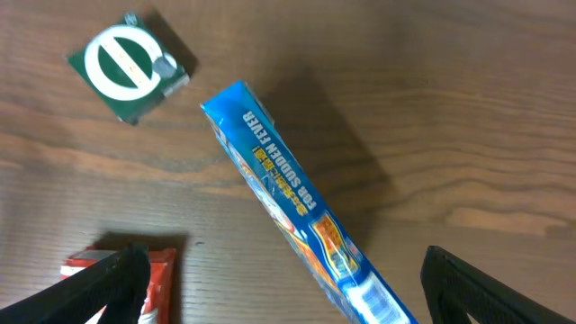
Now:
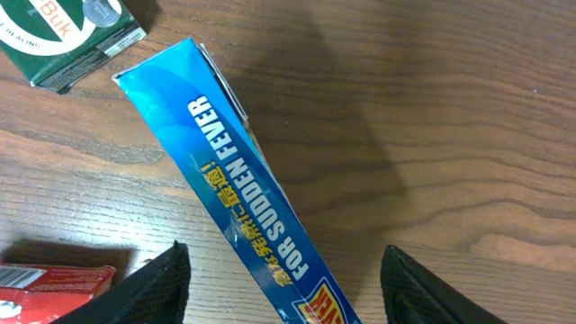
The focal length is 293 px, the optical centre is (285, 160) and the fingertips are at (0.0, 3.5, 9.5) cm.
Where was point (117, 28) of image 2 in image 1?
[174, 77]
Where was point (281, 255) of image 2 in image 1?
[300, 195]
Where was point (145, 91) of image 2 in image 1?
[217, 111]
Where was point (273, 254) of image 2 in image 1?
[295, 195]
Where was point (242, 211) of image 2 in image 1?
[276, 171]
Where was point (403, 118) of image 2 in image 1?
[379, 123]
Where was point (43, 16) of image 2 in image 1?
[127, 74]
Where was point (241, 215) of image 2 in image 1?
[276, 174]
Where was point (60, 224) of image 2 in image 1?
[134, 220]
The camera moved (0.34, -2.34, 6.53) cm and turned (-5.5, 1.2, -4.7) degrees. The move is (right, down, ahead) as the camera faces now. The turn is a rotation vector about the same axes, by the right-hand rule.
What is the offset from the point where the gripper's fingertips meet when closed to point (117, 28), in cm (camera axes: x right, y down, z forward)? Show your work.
Match in image 1: (174, 77)
Lens distortion: small
With the camera's turn undone = (174, 77) rotated by (5.5, -1.2, 4.7) degrees = (172, 35)
Shift in x = 172 - 117 = 55 px
Pixels from centre = 172 - 285 = -113 px
Depth = (focal length * move right - pixels from centre * move ahead) / shift = (293 * 0.34 - (-113) * 6.53) / 55 = (99.62 - (-737.89)) / 55 = 837.51 / 55 = 15.2 cm
Right of the camera: about -8.8 cm
Down from the camera: about -7.0 cm
From the fingertips = (right, down, depth) - fingertips = (-8.8, -7.0, 15.2) - (0.0, 3.5, 9.5) = (-8.8, -10.5, 5.7) cm
Is that point where the fingertips would close? no
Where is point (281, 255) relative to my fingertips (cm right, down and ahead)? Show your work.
Match in image 1: (300, 195)
Lens distortion: small
With the camera's turn undone = (300, 195) rotated by (5.5, -1.2, 4.7) degrees = (292, 168)
Shift in y = 168 - 255 = -87 px
Pixels from centre = 168 - 160 = 8 px
Depth = (focal length * move down - pixels from centre * move ahead) / shift = (293 * (-2.34) - 8 * 6.53) / (-87) = (-685.62 - 52.24) / (-87) = -737.86 / (-87) = 8.5 cm
Right of the camera = (x - centre x) * depth / focal length = (281 - 285) * 8.5 / 293 = -0.1 cm
Down from the camera = (y - centre y) * depth / focal length = (255 - 160) * 8.5 / 293 = 2.8 cm
From the fingertips = (right, down, depth) - fingertips = (-0.1, 2.8, 8.5) - (0.0, 3.5, 9.5) = (-0.1, -0.7, -1.0) cm
Is that point where the fingertips would close? maybe
